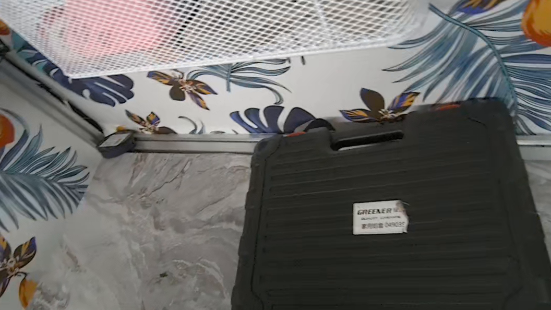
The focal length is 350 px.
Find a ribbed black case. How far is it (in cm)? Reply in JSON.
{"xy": [397, 235], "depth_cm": 42.6}
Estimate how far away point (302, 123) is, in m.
0.645
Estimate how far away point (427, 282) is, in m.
0.390
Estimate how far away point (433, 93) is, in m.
0.494
